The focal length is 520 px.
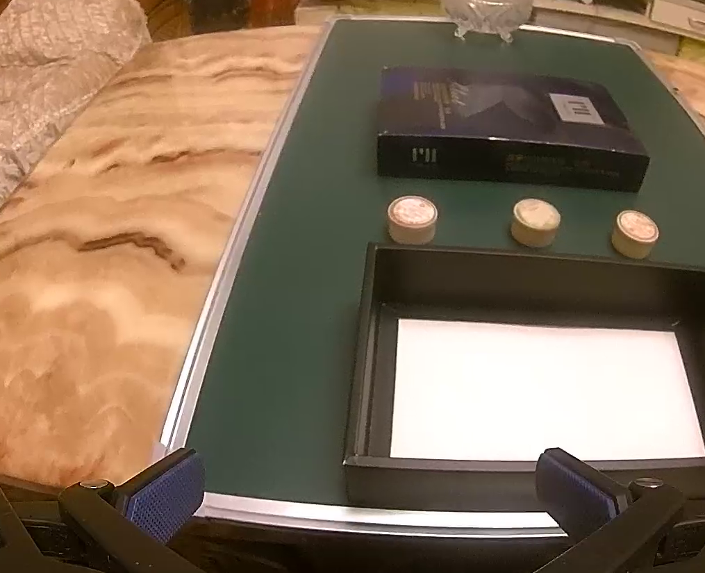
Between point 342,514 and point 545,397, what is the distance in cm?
15.2

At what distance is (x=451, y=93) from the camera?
1.690 ft

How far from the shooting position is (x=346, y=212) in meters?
0.46

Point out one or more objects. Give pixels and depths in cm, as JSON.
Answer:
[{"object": "dark box lid", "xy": [508, 123], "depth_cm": 47.1}, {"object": "marble table", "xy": [78, 269], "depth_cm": 45.2}, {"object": "green mat", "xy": [286, 312], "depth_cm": 38.5}]

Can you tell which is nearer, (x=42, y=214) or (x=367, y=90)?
(x=42, y=214)

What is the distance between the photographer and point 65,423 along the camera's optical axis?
0.34 meters

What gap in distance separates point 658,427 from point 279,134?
47.0 centimetres

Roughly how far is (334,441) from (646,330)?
9.79 inches

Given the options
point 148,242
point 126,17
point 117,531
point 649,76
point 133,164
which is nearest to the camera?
point 117,531

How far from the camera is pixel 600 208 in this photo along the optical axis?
45.7cm

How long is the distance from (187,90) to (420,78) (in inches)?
14.20

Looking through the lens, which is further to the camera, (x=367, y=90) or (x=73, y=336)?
(x=367, y=90)

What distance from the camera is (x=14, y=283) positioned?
0.45 m

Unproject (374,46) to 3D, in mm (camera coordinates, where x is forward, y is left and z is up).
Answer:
(738, -32, 368)

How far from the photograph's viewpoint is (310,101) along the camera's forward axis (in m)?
0.61

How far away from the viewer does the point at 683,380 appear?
0.32 meters

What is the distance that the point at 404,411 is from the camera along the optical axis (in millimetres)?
321

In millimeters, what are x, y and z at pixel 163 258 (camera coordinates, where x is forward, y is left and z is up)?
(451, 171, 27)
